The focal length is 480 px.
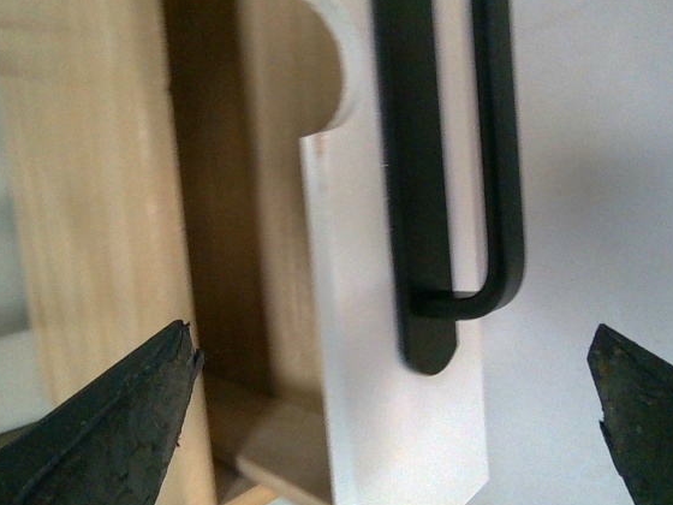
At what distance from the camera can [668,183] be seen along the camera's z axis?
0.768 feet

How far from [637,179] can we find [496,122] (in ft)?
0.563

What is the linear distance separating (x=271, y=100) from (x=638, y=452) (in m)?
0.219

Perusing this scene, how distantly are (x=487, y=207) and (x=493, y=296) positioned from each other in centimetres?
2.4

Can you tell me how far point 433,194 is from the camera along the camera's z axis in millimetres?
149

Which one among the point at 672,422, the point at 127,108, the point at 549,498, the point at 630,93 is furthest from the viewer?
the point at 549,498

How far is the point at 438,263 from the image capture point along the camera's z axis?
0.496ft

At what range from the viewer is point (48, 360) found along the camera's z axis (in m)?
0.350

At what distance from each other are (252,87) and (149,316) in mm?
136

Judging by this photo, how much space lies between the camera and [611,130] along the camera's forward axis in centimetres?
24.9

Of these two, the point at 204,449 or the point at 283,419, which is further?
the point at 283,419

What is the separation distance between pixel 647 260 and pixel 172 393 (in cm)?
24.8

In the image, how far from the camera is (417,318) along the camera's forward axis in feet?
0.488

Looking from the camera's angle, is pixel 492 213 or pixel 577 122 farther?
pixel 577 122

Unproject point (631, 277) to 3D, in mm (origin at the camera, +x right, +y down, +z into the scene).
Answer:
(156, 13, 251)

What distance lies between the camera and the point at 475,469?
19.0 centimetres

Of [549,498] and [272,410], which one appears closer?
[272,410]

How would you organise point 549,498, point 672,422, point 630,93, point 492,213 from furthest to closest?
point 549,498 → point 630,93 → point 492,213 → point 672,422

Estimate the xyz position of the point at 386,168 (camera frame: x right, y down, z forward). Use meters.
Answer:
(0.014, -0.024, 0.138)

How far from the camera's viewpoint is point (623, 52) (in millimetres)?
241

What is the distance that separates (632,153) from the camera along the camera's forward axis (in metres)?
0.244

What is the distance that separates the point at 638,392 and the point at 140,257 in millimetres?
168

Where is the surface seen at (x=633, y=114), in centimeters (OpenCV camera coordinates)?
(15.2, -7.0, 24.1)
